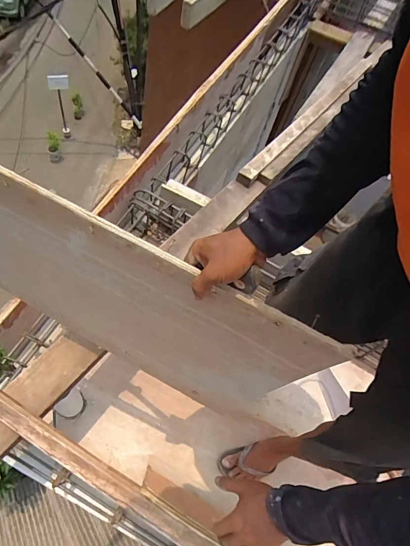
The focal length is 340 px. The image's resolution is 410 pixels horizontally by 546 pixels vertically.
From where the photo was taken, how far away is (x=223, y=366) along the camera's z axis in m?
0.627

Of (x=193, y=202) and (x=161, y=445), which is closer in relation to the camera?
(x=161, y=445)

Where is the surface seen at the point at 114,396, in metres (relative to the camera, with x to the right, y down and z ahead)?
(-0.301, 0.413, 1.070)

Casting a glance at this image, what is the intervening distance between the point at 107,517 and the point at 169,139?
131.5 cm

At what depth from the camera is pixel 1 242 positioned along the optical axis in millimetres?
638

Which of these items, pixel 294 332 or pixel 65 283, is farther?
pixel 65 283

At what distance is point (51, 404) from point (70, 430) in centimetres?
34.6

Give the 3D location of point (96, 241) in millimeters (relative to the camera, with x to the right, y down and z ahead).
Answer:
(-162, -45, 504)

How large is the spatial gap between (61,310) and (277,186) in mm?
528

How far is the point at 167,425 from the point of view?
1.051m

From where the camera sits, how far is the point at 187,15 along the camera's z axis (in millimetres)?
2397

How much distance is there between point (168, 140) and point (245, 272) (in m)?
1.111

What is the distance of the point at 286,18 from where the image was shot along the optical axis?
2.089 m

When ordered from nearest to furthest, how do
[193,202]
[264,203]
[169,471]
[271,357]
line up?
[264,203]
[271,357]
[169,471]
[193,202]

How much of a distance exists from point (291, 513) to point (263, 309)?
0.282 metres

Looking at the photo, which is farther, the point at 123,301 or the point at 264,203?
the point at 123,301

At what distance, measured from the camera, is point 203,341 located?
0.594 m

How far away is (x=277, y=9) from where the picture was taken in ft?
6.403

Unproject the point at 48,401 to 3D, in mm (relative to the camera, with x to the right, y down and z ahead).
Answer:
(-356, 292, 706)

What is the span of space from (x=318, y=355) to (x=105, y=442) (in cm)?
76.5

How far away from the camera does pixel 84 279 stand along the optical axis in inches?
23.86

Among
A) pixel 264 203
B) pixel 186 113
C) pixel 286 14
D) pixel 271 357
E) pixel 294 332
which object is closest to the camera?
pixel 264 203

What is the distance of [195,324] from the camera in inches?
22.28
